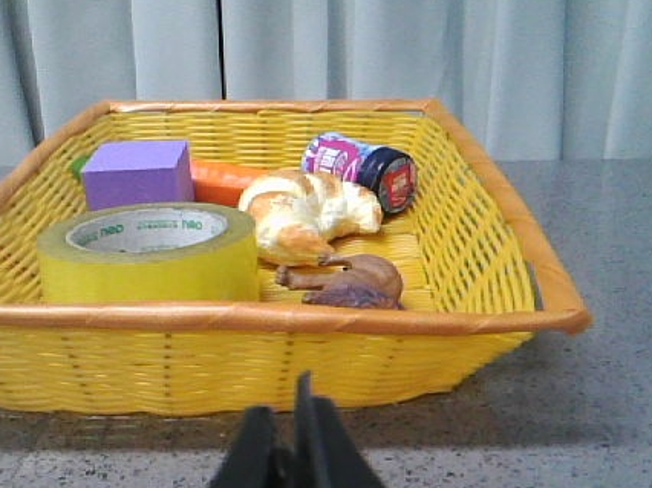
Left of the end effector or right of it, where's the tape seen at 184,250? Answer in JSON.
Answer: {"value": "left"}
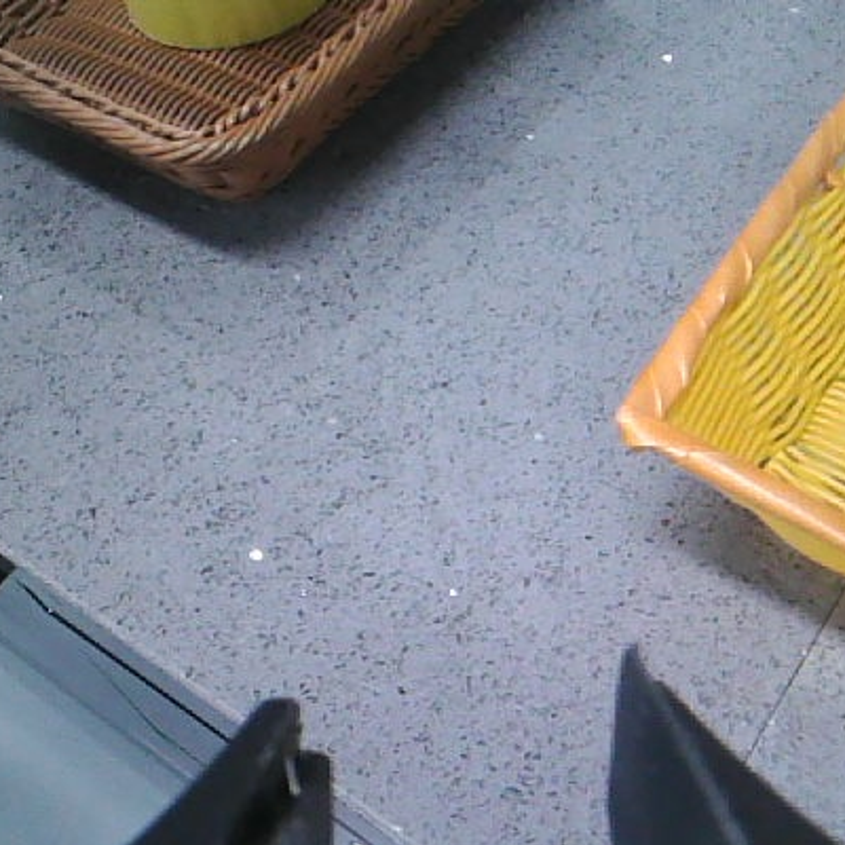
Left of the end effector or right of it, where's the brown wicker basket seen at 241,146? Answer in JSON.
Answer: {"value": "left"}
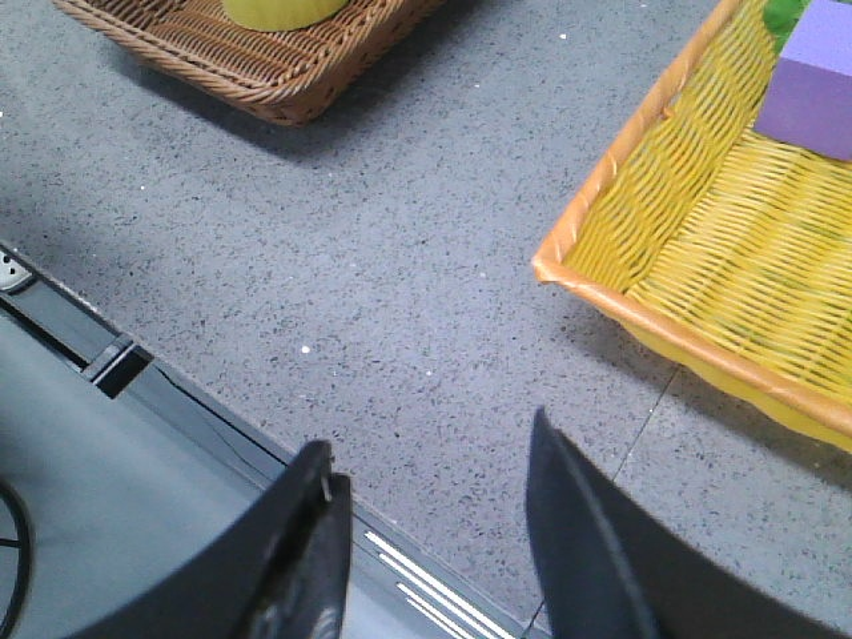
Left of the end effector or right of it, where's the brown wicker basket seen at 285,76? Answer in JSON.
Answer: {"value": "left"}
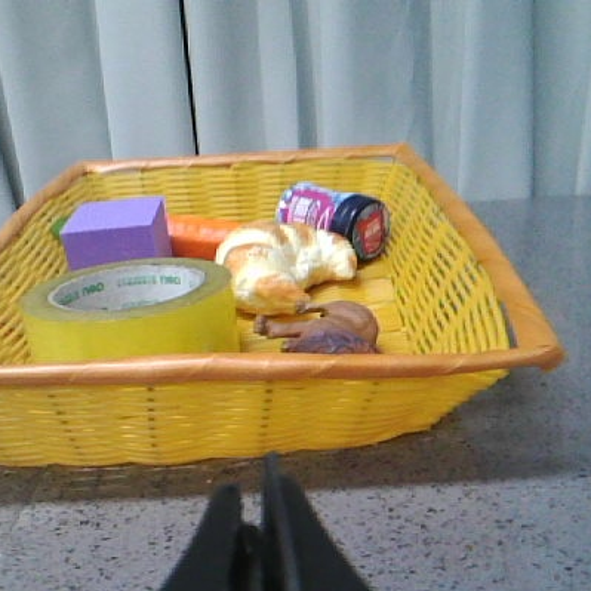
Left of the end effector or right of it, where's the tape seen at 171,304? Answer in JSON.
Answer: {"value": "left"}
